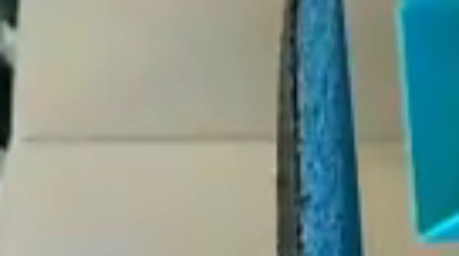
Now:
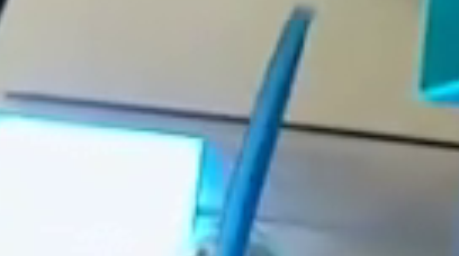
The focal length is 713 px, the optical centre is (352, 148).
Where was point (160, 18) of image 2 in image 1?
[143, 210]
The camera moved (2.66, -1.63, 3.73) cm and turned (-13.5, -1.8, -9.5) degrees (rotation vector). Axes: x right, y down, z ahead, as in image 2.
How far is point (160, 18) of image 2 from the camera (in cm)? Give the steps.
Same point in image 1: (143, 210)
Lens distortion: too large to triangulate
Depth by eye: about 212.7 cm
